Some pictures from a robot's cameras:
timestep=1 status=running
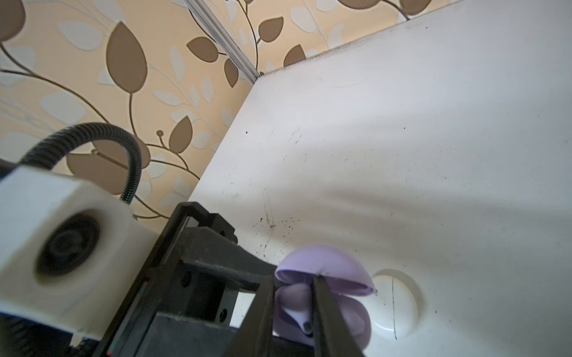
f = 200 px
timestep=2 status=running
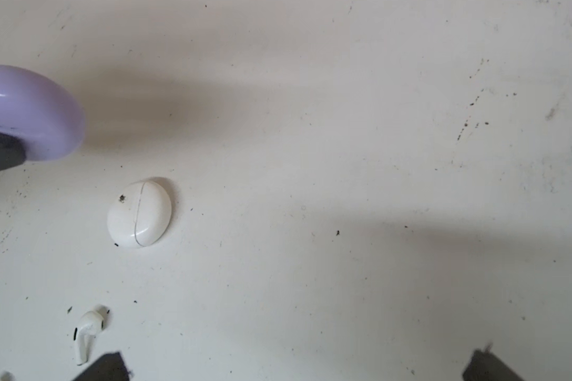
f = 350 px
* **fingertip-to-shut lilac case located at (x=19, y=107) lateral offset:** left by 11 cm
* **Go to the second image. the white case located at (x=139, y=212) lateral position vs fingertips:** left by 11 cm
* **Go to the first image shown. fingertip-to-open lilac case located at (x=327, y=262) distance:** 2 cm
